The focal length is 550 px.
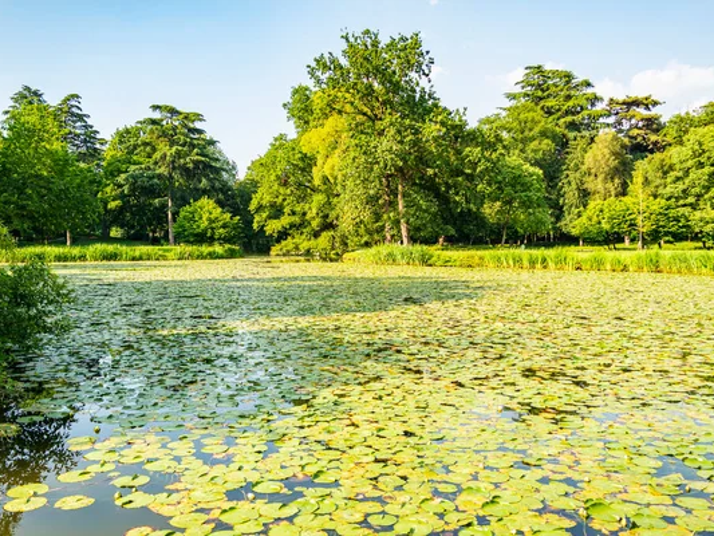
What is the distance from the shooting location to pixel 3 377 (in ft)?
16.8

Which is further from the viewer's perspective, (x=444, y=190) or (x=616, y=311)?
(x=444, y=190)

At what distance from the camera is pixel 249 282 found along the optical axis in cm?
1888

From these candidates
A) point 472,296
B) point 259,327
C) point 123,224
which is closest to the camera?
point 259,327

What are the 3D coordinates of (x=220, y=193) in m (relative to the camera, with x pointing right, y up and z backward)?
(-13.40, 7.29, -53.05)

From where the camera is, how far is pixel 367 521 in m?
3.00

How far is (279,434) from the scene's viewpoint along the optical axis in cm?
440

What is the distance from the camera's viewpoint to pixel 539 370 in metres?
6.48

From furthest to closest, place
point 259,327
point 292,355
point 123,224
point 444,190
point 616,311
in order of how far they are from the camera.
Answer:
point 123,224
point 444,190
point 616,311
point 259,327
point 292,355

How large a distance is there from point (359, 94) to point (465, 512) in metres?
31.7

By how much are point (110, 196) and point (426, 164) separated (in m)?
32.3

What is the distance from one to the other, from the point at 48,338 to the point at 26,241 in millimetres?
46995

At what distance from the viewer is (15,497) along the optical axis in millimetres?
3334

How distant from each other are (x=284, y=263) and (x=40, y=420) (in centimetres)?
2881

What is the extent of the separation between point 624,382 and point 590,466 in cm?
253

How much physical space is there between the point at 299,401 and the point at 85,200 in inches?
1602

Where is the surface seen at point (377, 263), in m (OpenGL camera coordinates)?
(1.11, 0.26, -30.56)

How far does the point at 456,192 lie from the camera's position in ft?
110

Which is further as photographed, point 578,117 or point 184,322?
point 578,117

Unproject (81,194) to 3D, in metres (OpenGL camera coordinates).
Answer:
(-20.25, 5.36, -39.39)

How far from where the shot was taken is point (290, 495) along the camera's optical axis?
11.0 ft

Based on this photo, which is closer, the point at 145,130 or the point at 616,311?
the point at 616,311

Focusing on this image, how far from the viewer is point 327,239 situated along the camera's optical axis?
40.3 metres
